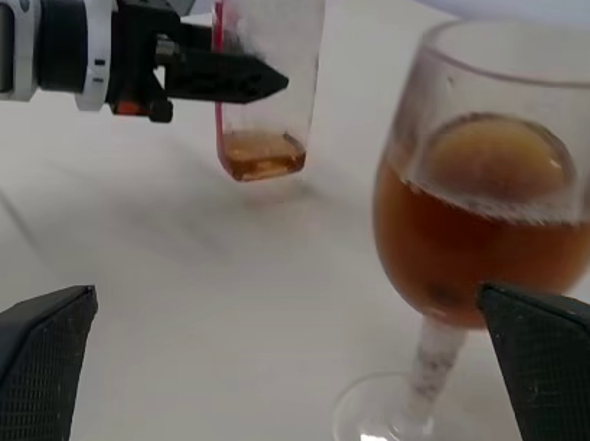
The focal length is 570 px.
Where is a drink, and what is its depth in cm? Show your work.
Pixel: (253, 156)
Edges: (219, 156), (305, 156)
Size in pixels = 305 - 219 = 86 px
True size ≈ 6.1 cm
Depth = focal length * true size / size in pixels = 570 * 6.1 / 86 = 40.4 cm
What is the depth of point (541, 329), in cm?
8.4
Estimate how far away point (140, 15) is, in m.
0.30
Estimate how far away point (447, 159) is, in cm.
16.1
